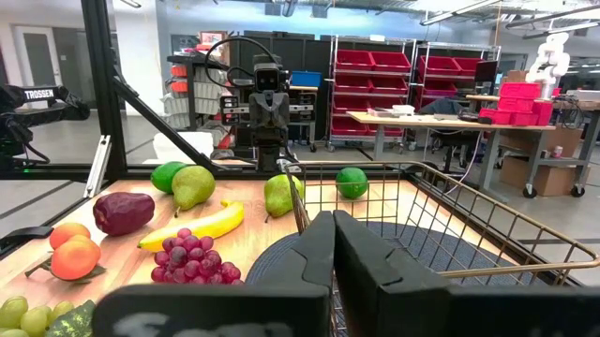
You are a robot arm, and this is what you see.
Find the distance between the point at (x=219, y=277) and the camera.
a) 0.33 m
b) 0.17 m
=> a
Let me know the depth of the point at (x=472, y=84).
a) 24.34 m
b) 4.65 m
c) 14.02 m
d) 8.08 m
=> b
What's the 3D distance the point at (x=515, y=144) to the point at (x=219, y=277)?
a) 5.37 m
b) 2.52 m
c) 3.68 m
=> c
What's the depth of the point at (x=515, y=144) in this frame?
a) 3.15 m
b) 1.72 m
c) 5.77 m
=> a
How much extra depth does the point at (x=492, y=188) have over the point at (x=13, y=294)?
a) 2.91 m
b) 4.68 m
=> a
